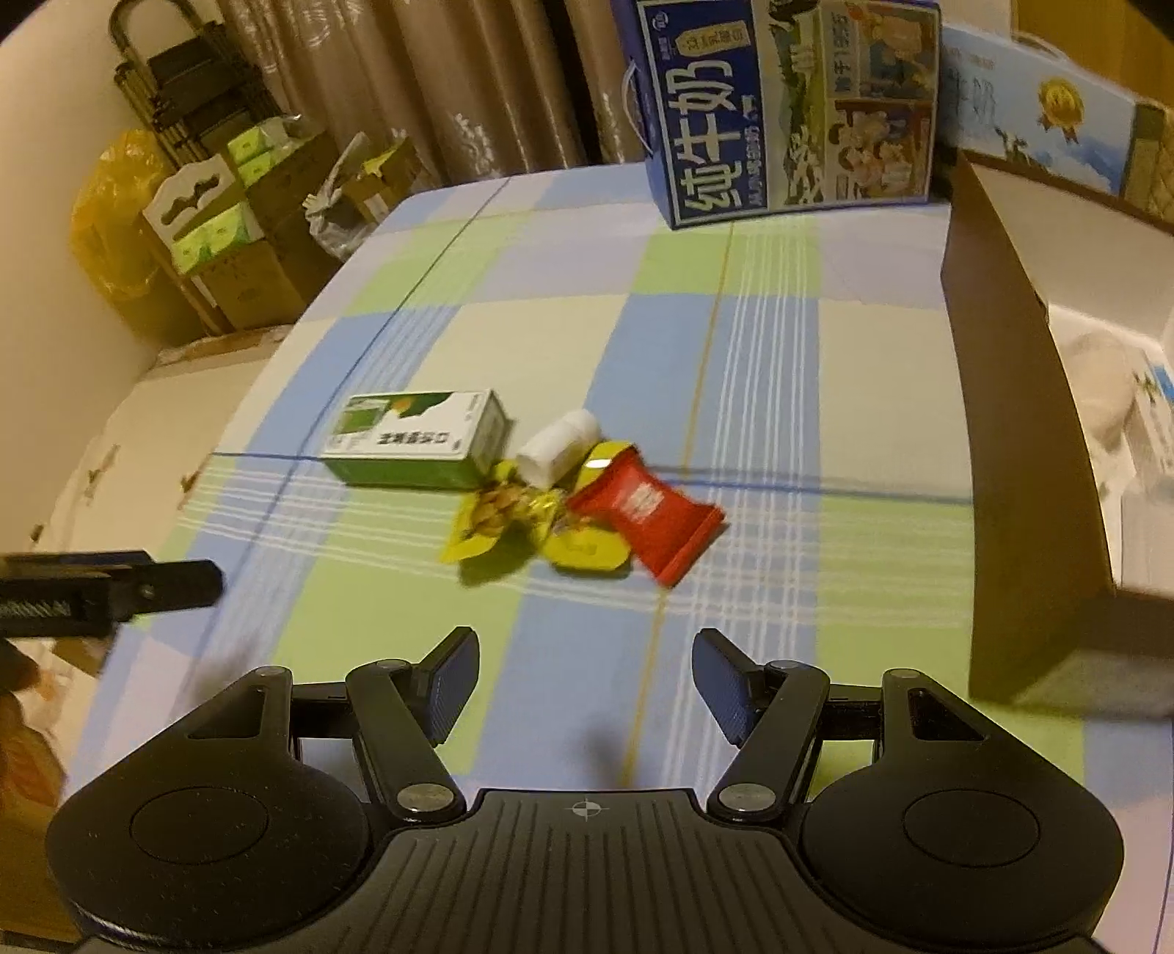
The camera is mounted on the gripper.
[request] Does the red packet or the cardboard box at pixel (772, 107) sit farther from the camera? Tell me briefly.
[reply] Probably the cardboard box.
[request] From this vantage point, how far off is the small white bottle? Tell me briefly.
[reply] Close to 29.5 cm.
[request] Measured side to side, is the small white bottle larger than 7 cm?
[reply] Nope.
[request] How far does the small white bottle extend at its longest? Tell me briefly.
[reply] 5.3 cm, roughly.
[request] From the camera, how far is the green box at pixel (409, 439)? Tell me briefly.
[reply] The depth is 32.0 cm.
